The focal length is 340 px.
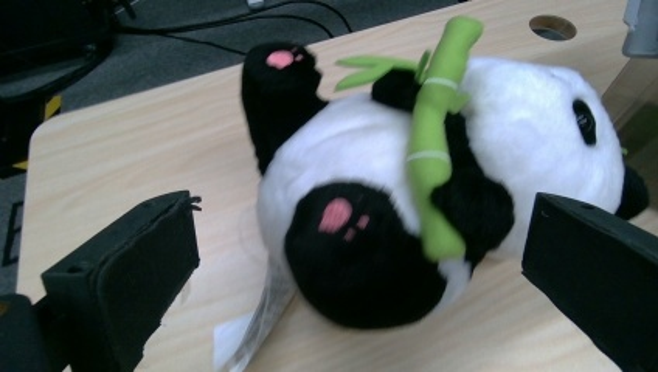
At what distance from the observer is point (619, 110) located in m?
0.25

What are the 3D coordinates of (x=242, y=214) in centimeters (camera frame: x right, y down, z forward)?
(-6.7, 2.2, 26.4)

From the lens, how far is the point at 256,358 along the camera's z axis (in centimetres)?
21.1

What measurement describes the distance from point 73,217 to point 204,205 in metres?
0.10

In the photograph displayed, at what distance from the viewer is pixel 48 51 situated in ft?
4.24

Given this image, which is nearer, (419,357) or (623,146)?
(419,357)

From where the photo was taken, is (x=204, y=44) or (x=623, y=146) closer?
(x=623, y=146)

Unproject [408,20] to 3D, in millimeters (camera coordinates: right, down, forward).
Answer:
(94, -194, 393)

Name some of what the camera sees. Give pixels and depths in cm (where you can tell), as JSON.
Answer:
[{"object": "green felt bamboo stalk", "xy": [433, 146]}, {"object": "crinkled white tag", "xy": [253, 329], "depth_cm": 21.6}, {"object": "panda", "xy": [436, 196]}]

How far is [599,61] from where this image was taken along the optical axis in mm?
346

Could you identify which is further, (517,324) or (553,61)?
(553,61)

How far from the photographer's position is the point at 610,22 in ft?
1.25

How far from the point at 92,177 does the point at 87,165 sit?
16 millimetres

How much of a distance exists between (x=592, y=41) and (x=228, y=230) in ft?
1.39

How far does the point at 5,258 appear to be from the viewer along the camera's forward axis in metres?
0.92

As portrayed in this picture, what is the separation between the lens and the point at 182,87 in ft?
1.12

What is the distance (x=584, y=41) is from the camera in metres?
0.36

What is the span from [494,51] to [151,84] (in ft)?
4.21
